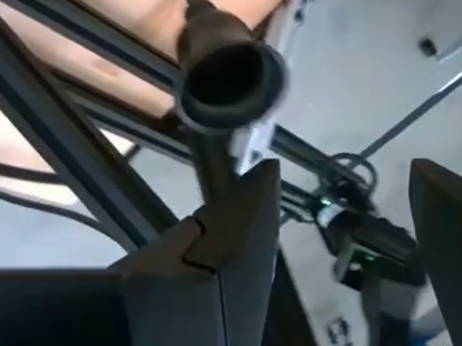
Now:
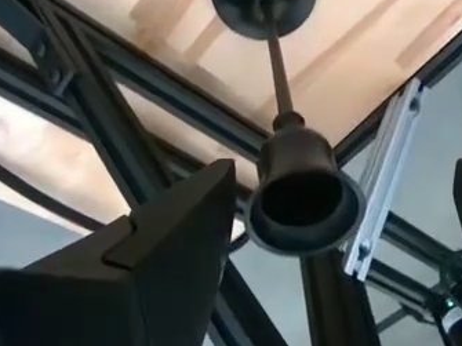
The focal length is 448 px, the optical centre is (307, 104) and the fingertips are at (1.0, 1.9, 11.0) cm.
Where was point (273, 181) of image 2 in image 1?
[198, 62]
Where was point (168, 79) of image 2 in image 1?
out of view
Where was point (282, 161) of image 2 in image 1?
[201, 43]
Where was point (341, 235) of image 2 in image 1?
[264, 109]
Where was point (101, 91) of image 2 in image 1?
out of view
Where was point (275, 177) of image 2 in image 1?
[198, 58]
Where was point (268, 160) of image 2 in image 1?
[186, 46]
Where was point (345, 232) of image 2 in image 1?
[267, 107]
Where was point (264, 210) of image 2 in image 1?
[190, 91]
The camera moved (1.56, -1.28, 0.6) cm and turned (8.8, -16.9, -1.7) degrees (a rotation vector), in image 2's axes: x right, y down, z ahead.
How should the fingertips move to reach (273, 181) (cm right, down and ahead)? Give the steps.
Match in image 1: (198, 62)
Lens distortion: small
Without the rotation = (198, 62) rotated by (-8.8, 16.9, 1.7) degrees = (333, 130)
Shift in x = 333 - 273 = 60 px
Pixels from centre = 333 - 307 = 26 px
Depth = (focal length * move right - pixels from centre * move ahead) / shift = (448 * 1.56 - 26 * 0.6) / 60 = (698.88 - 15.6) / 60 = 683.28 / 60 = 11.4 cm
Right of the camera = (x - centre x) * depth / focal length = (273 - 307) * 11.4 / 448 = -0.9 cm
Down from the camera = (y - centre y) * depth / focal length = (181 - 104) * 11.4 / 448 = 2.0 cm
Offset = (right, down, depth) - fingertips = (-0.9, 2.0, 11.4) - (1.0, 1.9, 11.0) = (-1.9, 0.1, 0.4) cm
Between the fingers? yes
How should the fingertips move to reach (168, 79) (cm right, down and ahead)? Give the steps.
Match in image 1: out of view, so can't triangulate
Depth by eye ~ 27.3 cm
Right of the camera = (x - centre x) * depth / focal length = (168 - 307) * 27.3 / 448 = -8.5 cm
Down from the camera = (y - centre y) * depth / focal length = (79 - 104) * 27.3 / 448 = -1.5 cm
Offset = (right, down, depth) - fingertips = (-8.5, -1.5, 27.3) - (1.0, 1.9, 11.0) = (-9.5, -3.4, 16.3) cm
Between the fingers? no
